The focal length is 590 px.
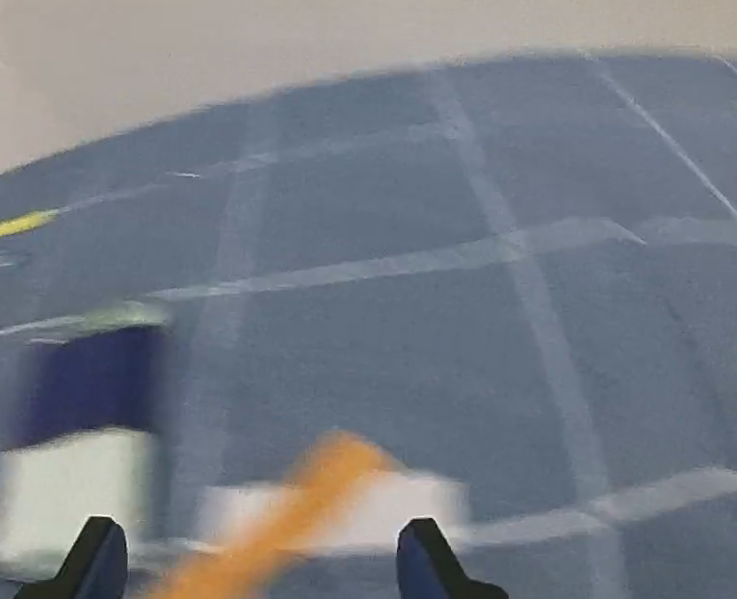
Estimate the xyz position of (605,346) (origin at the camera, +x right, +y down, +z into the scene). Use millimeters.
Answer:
(84, 14, 198)

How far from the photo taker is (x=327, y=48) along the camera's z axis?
42.1cm

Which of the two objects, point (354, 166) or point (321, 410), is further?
point (354, 166)

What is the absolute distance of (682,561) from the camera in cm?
13.4

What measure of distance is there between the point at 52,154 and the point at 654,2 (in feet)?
1.704

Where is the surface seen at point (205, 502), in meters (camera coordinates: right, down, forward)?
(-0.050, 0.064, 0.173)

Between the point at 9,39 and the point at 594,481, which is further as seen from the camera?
the point at 9,39

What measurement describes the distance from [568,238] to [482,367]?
84mm

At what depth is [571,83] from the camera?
0.376 m

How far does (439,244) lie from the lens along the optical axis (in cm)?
25.7

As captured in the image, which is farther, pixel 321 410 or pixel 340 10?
pixel 340 10

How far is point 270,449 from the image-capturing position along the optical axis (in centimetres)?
18.5

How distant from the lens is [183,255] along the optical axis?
285 mm

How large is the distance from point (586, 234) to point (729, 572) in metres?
0.155

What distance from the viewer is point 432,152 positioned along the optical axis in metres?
0.323

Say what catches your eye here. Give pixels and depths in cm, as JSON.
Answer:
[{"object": "blurred navy-and-white pack", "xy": [88, 448], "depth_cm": 17.6}]

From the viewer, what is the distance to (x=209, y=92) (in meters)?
0.437

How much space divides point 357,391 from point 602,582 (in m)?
0.102
